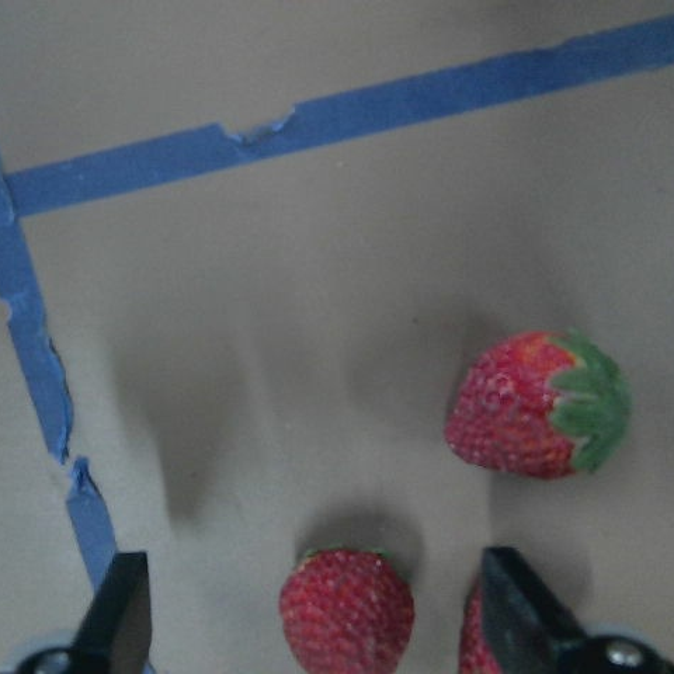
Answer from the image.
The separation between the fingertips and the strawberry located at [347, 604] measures 1.8cm.
